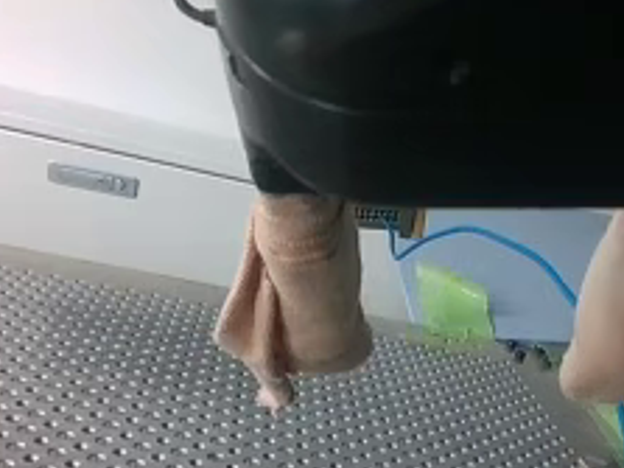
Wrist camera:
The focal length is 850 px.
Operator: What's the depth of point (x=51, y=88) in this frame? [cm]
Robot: That's 134.2 cm.
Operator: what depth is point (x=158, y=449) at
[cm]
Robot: I'd say 49.0 cm.
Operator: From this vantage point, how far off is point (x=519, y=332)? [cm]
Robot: That's 87.1 cm.
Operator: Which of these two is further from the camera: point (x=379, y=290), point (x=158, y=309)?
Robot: Probably point (x=379, y=290).
